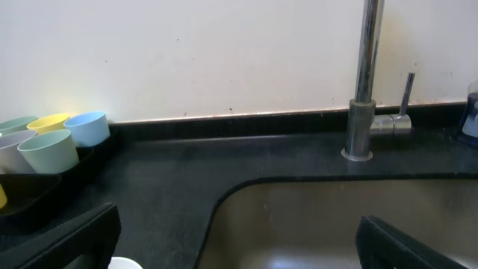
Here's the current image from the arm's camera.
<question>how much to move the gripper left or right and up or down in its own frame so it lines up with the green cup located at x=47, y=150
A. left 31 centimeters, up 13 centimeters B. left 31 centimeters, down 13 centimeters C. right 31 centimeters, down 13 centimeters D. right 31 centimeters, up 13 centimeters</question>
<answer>B.</answer>
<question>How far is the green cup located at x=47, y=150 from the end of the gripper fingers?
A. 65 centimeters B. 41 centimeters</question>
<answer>B.</answer>
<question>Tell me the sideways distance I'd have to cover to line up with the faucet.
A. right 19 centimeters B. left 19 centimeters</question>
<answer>A.</answer>
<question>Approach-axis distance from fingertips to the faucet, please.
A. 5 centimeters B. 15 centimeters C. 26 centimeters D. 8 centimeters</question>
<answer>C.</answer>
